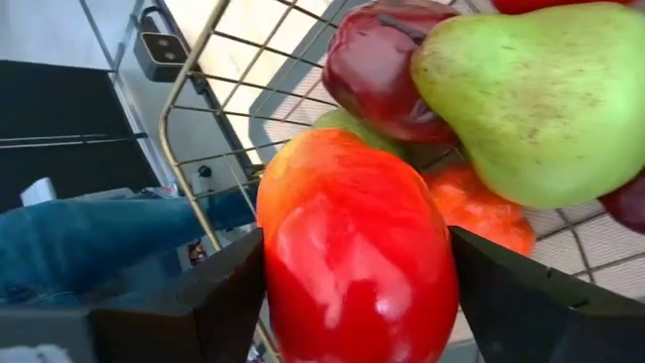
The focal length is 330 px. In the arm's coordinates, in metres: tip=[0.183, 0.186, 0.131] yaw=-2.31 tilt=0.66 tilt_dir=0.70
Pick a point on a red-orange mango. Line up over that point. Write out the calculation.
Red-orange mango: pixel (359, 251)
Going straight down, the gripper lands at: (355, 239)
Offset right in the picture ≈ 0.019 m
Offset up in the picture ≈ 0.013 m (measured in the arm's xy plane; from this camera angle, the point appears below the landing spot)
Picture right, in the arm's axes = (cos(yaw), sin(yaw)) = (cos(-2.31), sin(-2.31)) = (-0.674, -0.739)
Picture up, in the arm's axes = (-sin(yaw), cos(yaw)) = (0.739, -0.674)
Move = offset right × picture right + offset up × picture up = 0.019 × (-0.674, -0.739) + 0.013 × (0.739, -0.674) = (-0.003, -0.023) m
Goal = tip + move = (0.183, 0.186) + (-0.003, -0.023) = (0.180, 0.163) m
Length of the move = √((-0.003)² + (-0.023)²) = 0.023 m
Lined up already (within 0.02 m)? 0.023 ≥ 0.02, so no
